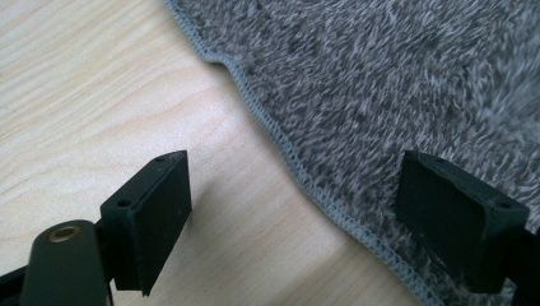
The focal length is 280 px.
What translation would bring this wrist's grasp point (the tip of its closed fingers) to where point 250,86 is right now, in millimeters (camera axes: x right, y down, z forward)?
(-18, -36, 3)

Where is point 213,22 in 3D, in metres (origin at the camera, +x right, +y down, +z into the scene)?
(-0.027, -0.062, 0.130)

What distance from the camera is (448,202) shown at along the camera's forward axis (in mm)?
71

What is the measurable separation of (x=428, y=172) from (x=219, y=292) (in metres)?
0.079

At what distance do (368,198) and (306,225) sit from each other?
27 mm

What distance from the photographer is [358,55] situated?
119 millimetres

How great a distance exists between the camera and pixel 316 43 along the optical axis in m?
0.122

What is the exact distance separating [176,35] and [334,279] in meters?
0.129

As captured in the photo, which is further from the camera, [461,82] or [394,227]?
[461,82]

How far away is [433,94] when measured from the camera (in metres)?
0.100

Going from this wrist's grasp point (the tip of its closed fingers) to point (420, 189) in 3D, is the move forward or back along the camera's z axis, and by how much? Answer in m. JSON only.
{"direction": "back", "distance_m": 0.034}

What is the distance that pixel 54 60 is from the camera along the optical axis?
0.436 feet

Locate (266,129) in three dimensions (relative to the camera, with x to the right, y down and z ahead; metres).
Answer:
(-0.001, -0.010, 0.111)

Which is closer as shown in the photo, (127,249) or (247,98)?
(127,249)

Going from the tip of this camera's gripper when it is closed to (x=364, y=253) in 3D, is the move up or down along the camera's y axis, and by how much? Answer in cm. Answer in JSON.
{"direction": "down", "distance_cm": 2.8}

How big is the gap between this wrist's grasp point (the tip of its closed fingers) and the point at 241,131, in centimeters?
2.8

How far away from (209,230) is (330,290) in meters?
0.049

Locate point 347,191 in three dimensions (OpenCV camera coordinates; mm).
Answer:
(25, 13, 90)

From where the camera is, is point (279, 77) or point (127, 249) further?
point (279, 77)

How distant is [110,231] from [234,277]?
0.051m

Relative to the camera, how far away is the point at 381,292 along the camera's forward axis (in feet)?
0.316

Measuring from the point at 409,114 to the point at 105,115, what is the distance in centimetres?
12.5

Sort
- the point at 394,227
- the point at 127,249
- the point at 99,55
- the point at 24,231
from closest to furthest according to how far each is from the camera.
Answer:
1. the point at 127,249
2. the point at 394,227
3. the point at 24,231
4. the point at 99,55

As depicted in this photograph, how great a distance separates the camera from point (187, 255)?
103mm

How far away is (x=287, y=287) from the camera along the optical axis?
98mm

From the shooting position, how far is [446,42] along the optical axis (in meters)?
0.118

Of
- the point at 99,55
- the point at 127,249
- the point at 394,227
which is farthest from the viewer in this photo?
the point at 99,55
